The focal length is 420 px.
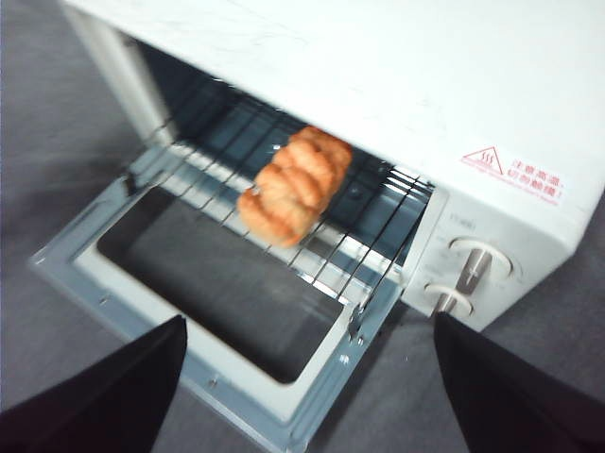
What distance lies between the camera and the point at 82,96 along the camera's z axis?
534mm

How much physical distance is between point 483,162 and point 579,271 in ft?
0.857

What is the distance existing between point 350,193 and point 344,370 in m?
0.170

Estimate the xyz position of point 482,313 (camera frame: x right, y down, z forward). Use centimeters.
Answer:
(12.1, 6.2, 29.9)

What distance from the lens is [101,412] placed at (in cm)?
8.1

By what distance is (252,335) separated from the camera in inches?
15.19

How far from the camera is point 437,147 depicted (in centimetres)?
22.5

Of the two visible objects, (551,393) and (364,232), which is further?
(364,232)

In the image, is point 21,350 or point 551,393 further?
point 21,350

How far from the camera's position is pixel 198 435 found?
0.348 metres

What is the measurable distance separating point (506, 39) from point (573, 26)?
4.6cm

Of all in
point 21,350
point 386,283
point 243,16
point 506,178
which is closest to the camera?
point 506,178

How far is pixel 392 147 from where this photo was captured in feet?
0.743

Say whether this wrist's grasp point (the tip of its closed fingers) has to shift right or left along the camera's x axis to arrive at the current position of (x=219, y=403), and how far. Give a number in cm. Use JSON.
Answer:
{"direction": "left", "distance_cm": 6.8}

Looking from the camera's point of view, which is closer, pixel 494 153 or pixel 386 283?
pixel 494 153

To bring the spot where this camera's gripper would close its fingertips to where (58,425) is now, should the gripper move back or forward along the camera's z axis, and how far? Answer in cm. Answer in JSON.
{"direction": "back", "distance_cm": 5.3}

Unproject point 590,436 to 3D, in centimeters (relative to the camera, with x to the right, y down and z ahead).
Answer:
(4.4, 3.3, 6.6)

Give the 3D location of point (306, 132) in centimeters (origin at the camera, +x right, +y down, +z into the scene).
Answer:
(-0.3, -7.2, 32.9)

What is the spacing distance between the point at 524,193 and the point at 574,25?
13.7cm

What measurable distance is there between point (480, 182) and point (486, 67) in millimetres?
82

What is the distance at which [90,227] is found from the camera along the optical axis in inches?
15.78

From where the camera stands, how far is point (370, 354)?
37.5 cm

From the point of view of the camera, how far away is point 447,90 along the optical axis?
244mm

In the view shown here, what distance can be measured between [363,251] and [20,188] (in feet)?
1.264

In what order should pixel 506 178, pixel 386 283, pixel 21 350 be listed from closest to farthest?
pixel 506 178, pixel 386 283, pixel 21 350

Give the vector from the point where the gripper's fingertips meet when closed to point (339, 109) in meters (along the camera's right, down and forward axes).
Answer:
(0.016, -0.095, 0.117)

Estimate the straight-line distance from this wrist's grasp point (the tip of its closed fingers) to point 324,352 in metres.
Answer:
0.223
